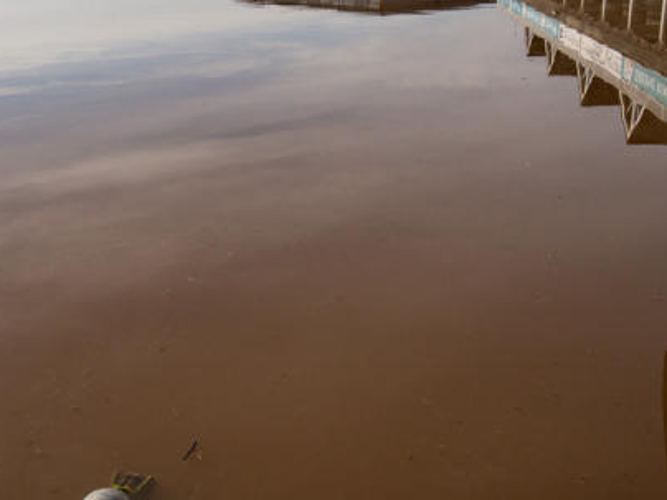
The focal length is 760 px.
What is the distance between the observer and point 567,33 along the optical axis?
1795 cm

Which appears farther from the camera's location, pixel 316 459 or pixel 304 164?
pixel 304 164

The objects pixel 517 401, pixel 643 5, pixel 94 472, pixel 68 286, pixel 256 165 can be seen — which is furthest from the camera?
pixel 643 5

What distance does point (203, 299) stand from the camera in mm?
5875

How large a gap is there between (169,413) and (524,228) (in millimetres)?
3935

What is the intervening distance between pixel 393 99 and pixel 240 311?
697cm

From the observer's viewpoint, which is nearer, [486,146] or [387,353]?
[387,353]

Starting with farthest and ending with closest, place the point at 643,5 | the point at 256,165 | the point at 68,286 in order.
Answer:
1. the point at 643,5
2. the point at 256,165
3. the point at 68,286

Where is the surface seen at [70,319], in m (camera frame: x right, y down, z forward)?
(-1.97, 0.52, 5.55)

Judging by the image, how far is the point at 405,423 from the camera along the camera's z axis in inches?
187

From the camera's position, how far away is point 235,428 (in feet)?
15.1

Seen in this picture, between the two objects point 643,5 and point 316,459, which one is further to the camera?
point 643,5

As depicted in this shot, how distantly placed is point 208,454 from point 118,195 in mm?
4112

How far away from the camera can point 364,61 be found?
14902mm

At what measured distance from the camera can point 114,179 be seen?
8.26m

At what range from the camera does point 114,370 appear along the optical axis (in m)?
5.03

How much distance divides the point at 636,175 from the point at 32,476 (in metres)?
7.03

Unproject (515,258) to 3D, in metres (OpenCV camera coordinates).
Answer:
(1.47, 0.03, 6.72)

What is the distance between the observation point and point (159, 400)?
4786 millimetres

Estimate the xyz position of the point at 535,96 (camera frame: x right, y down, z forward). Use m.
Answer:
(3.11, -2.46, 12.35)

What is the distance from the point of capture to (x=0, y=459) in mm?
4244

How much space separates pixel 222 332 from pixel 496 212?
3297mm

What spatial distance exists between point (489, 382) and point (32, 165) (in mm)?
6024
